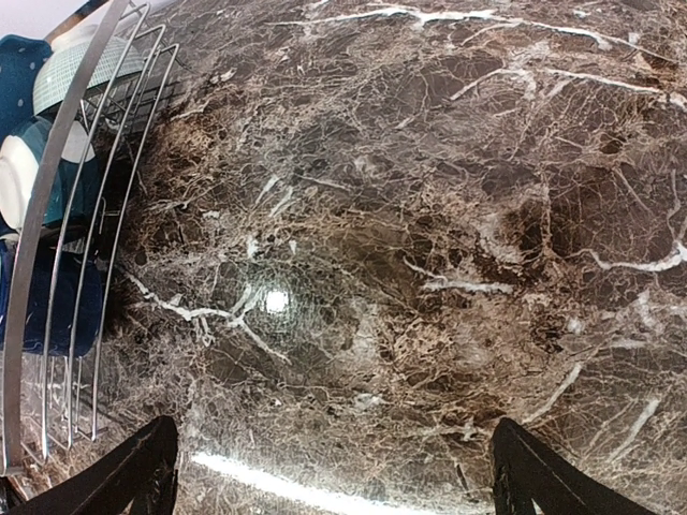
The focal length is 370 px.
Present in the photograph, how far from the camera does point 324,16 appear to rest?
10.23 inches

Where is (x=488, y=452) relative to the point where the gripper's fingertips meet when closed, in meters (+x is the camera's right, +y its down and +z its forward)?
(0.080, 0.048, 0.067)

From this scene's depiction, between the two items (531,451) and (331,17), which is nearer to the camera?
(531,451)

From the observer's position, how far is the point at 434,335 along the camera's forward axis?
0.605ft

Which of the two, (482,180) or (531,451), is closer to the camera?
(531,451)

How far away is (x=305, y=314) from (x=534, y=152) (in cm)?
16.3

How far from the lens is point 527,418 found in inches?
6.18

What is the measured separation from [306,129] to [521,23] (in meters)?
0.17

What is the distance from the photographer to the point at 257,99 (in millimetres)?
264

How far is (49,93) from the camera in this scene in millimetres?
205

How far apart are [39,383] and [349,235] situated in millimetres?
409

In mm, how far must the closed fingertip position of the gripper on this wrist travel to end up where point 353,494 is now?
121

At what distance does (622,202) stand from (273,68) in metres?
0.26

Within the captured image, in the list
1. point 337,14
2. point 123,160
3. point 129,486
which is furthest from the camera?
point 123,160

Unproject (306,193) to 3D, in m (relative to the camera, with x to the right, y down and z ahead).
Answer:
(-0.017, -0.041, 0.230)

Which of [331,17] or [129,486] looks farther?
[331,17]

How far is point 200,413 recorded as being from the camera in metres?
0.23

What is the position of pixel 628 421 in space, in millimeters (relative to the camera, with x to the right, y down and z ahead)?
(153, 84, 135)

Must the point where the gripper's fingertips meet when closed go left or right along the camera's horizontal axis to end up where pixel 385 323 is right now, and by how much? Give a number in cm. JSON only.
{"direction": "right", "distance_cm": 2.8}

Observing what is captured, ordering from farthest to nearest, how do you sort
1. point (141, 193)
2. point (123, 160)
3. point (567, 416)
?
point (123, 160) → point (141, 193) → point (567, 416)

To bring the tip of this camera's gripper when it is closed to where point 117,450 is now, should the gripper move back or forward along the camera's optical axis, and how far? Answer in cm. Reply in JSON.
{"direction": "back", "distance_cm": 2.4}

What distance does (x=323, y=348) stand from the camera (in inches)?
8.09

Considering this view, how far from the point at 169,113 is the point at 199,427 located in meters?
0.27

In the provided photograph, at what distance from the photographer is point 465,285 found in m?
0.18

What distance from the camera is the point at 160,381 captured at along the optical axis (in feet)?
0.81

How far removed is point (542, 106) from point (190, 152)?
0.26 metres

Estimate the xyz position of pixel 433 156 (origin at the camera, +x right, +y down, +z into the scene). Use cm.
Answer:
(5.8, -6.0, 20.4)
